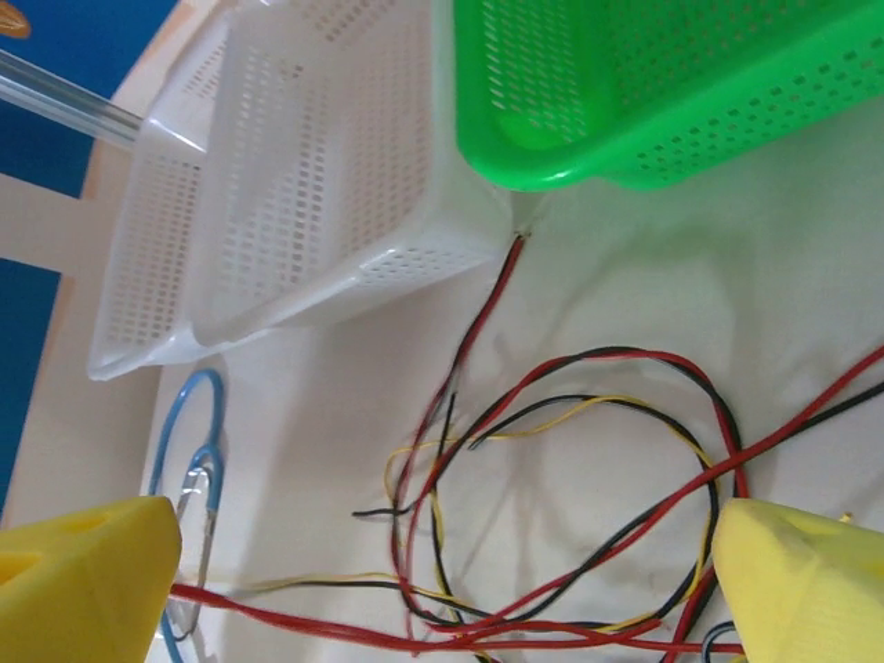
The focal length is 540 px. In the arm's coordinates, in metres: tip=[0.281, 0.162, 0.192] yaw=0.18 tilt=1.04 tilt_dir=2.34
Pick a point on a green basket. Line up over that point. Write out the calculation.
Green basket: at (633, 93)
Spot straight below the gripper: (752, 524)
Error right in the picture ≈ -0.020 m
Error up in the picture ≈ 0.225 m
Picture right, in the arm's axes = (cos(yaw), sin(yaw)) = (cos(0.18), sin(0.18)) = (0.984, 0.179)
Picture up, in the arm's axes = (-sin(yaw), cos(yaw)) = (-0.179, 0.984)
Move = error right × picture right + error up × picture up = -0.020 × (0.984, 0.179) + 0.225 × (-0.179, 0.984) = (-0.060, 0.218) m
New position = tip + move = (0.281, 0.162) + (-0.060, 0.218) = (0.221, 0.380) m
Distance to move = √((-0.060)² + 0.218²) = 0.226 m
Lined up before the move (within 0.02 m)? 0.226 ≥ 0.02, so no
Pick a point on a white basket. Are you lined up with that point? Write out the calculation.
White basket: at (341, 200)
Spot straight below the gripper: (752, 524)
Error right in the picture ≈ -0.286 m
Error up in the picture ≈ 0.271 m
Picture right, in the arm's axes = (cos(yaw), sin(yaw)) = (cos(0.18), sin(0.18)) = (0.984, 0.179)
Picture up, in the arm's axes = (-sin(yaw), cos(yaw)) = (-0.179, 0.984)
Move = error right × picture right + error up × picture up = -0.286 × (0.984, 0.179) + 0.271 × (-0.179, 0.984) = (-0.330, 0.215) m
New position = tip + move = (0.281, 0.162) + (-0.330, 0.215) = (-0.049, 0.377) m
Distance to move = √((-0.330)² + 0.215²) = 0.394 m
Lined up (within 0.02 m)? 0.394 ≥ 0.02, so no
